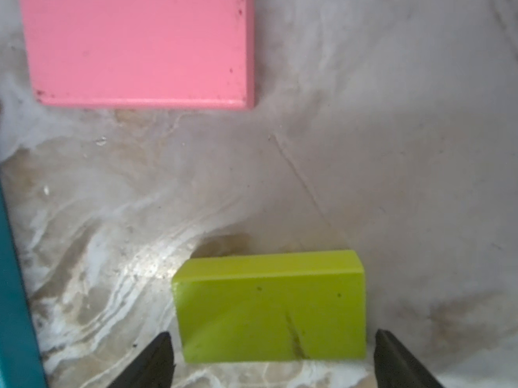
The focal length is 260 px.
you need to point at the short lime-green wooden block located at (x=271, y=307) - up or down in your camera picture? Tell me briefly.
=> Direction: up.
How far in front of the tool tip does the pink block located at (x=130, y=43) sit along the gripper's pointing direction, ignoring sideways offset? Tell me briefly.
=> Around 0.018 m forward.
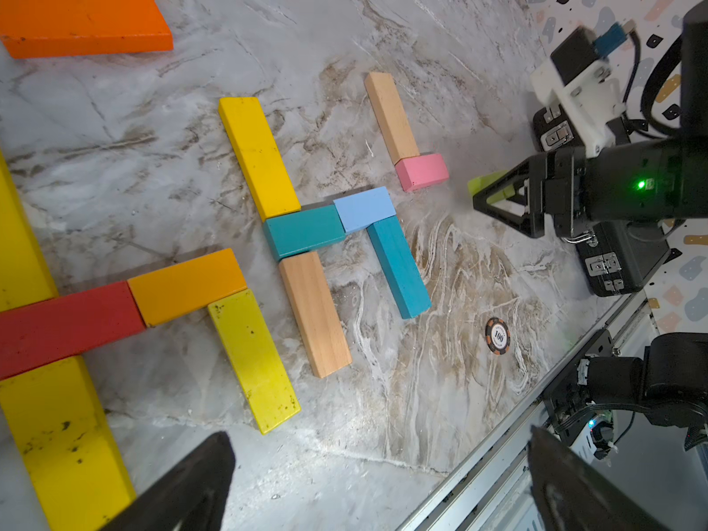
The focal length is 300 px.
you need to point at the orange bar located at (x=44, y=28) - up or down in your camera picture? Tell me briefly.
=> Direction: up.
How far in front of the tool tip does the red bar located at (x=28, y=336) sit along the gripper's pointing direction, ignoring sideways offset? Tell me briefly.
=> Around 0.060 m forward.
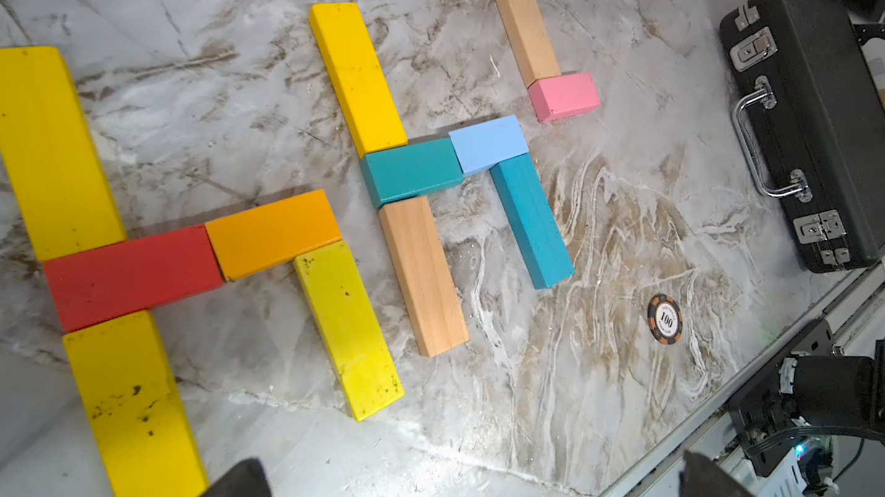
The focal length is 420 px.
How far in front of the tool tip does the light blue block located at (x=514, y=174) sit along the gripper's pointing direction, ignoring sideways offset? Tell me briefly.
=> Around 0.223 m forward.
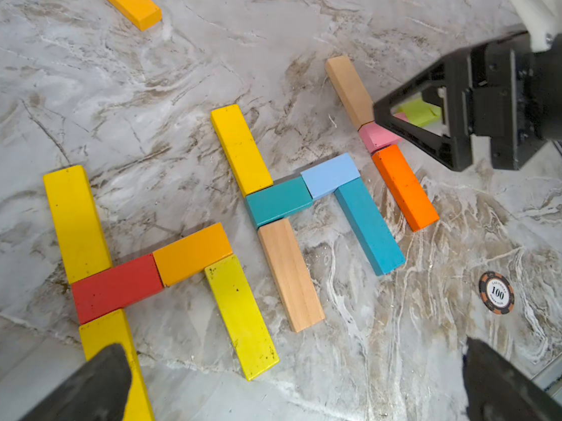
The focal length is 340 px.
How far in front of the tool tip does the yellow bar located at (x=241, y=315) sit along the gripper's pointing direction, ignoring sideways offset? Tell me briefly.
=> Around 0.134 m forward.
